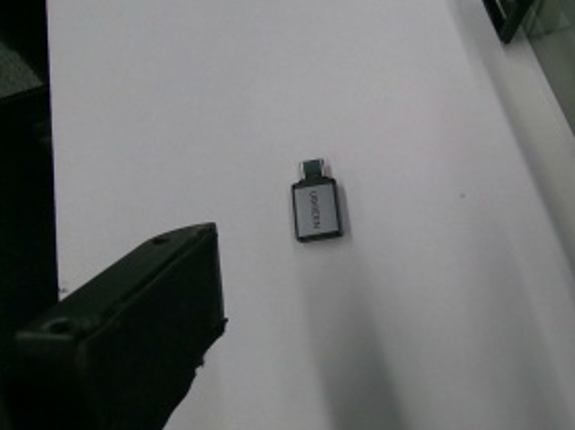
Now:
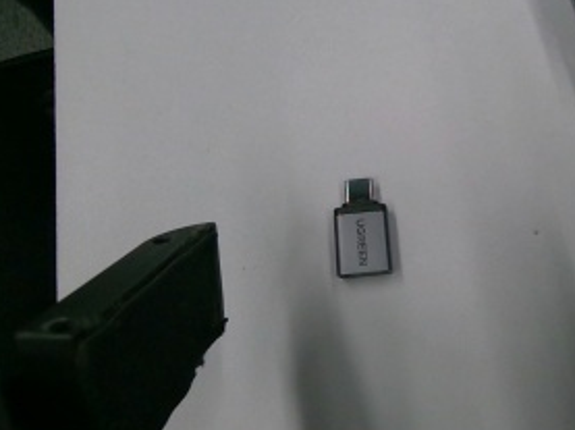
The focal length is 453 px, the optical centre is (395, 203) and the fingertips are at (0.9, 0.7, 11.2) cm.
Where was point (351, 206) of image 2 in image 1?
[306, 181]
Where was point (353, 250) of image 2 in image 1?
[309, 216]
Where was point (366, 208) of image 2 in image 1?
[318, 182]
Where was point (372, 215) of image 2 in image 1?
[323, 187]
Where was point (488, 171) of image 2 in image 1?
[421, 148]
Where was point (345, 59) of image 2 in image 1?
[298, 63]
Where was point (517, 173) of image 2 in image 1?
[445, 148]
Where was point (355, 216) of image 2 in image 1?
[309, 189]
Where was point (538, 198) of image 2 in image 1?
[464, 168]
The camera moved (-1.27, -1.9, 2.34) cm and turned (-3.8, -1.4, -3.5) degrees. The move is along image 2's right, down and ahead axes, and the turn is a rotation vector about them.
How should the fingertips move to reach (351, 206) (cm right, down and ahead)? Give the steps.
In image 1: (306, 181)
Lens distortion: small
Corrected for the turn = (306, 181) rotated by (3.8, 1.4, 3.5) degrees = (319, 146)
Shift in y = 146 - 206 = -60 px
Pixels from centre = 146 - 203 = -57 px
Depth = (focal length * move down - pixels from centre * move ahead) / shift = (453 * (-1.9) - (-57) * 2.34) / (-60) = (-860.7 - (-133.38)) / (-60) = -727.32 / (-60) = 12.1 cm
Right of the camera = (x - centre x) * depth / focal length = (351 - 395) * 12.1 / 453 = -1.2 cm
Down from the camera = (y - centre y) * depth / focal length = (206 - 203) * 12.1 / 453 = 0.1 cm
From the fingertips = (right, down, depth) - fingertips = (-1.2, 0.1, 12.1) - (0.9, 0.7, 11.2) = (-2.1, -0.6, 0.9) cm
Between the fingers? maybe
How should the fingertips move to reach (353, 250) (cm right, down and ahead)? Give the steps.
In image 1: (309, 216)
Lens distortion: small
Corrected for the turn = (309, 216) rotated by (3.8, 1.4, 3.5) degrees = (321, 181)
Shift in y = 181 - 250 = -69 px
Pixels from centre = 181 - 203 = -22 px
Depth = (focal length * move down - pixels from centre * move ahead) / shift = (453 * (-1.9) - (-22) * 2.34) / (-69) = (-860.7 - (-51.48)) / (-69) = -809.22 / (-69) = 11.7 cm
Right of the camera = (x - centre x) * depth / focal length = (353 - 395) * 11.7 / 453 = -1.1 cm
Down from the camera = (y - centre y) * depth / focal length = (250 - 203) * 11.7 / 453 = 1.2 cm
From the fingertips = (right, down, depth) - fingertips = (-1.1, 1.2, 11.7) - (0.9, 0.7, 11.2) = (-2.0, 0.5, 0.5) cm
Between the fingers? yes
